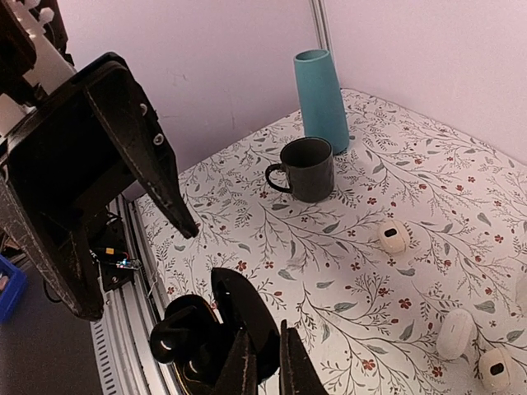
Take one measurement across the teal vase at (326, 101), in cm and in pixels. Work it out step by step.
Physical size ≈ 8.4 cm
Endpoints: (300, 106), (342, 98)
Size in the image = √((342 − 300)² + (106 − 98)²) = 43 px
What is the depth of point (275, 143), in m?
0.679
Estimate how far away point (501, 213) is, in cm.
36.4
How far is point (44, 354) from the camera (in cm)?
37.2
